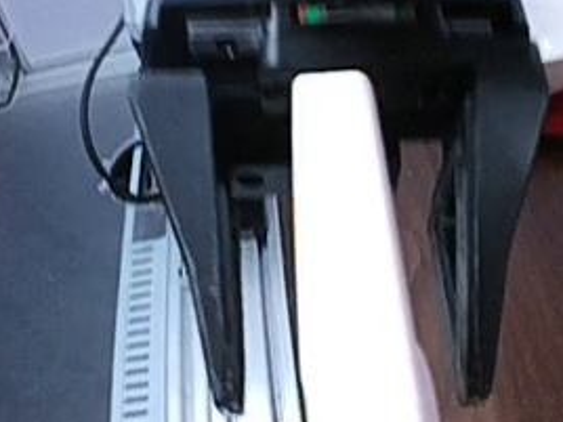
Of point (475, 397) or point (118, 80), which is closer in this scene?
point (475, 397)

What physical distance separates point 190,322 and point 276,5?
363 millimetres

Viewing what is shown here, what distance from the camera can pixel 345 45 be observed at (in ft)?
0.548

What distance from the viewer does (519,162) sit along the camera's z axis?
160 millimetres

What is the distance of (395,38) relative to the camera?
168 millimetres

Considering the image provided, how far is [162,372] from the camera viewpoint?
482mm

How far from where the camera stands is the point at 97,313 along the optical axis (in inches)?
20.78

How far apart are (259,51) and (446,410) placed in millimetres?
317

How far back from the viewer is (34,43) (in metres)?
0.755

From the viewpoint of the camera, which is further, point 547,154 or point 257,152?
point 547,154

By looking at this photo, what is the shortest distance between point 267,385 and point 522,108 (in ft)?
1.106

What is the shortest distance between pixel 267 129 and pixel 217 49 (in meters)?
0.026

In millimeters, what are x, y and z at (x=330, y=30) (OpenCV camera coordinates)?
(12, -44, 169)

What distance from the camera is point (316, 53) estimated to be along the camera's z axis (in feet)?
0.544

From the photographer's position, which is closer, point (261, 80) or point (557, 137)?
point (261, 80)

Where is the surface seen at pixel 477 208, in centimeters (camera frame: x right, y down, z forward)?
(4.4, 0.0, 15.8)

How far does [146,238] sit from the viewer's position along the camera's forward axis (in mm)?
569

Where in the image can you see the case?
[356, 328]
